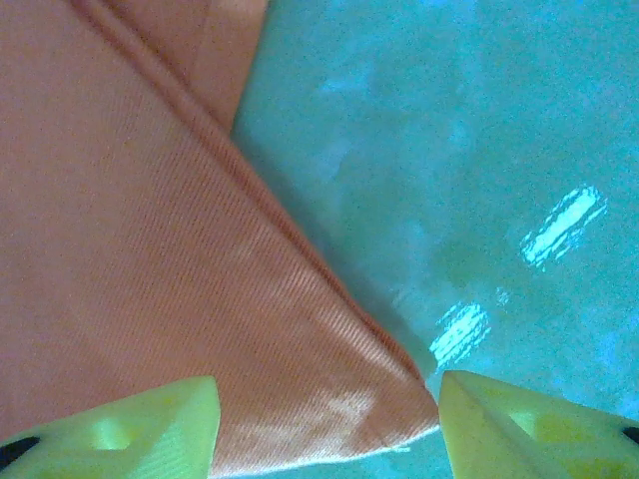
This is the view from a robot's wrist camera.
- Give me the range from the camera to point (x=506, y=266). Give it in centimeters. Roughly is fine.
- 11 centimeters
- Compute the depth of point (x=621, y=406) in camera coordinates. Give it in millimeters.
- 117 millimeters
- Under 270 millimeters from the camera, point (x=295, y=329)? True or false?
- True
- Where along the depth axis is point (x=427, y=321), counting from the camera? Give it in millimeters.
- 120 millimeters
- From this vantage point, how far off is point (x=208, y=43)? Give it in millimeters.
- 104 millimeters
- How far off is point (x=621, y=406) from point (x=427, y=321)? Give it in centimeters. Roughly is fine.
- 6 centimeters
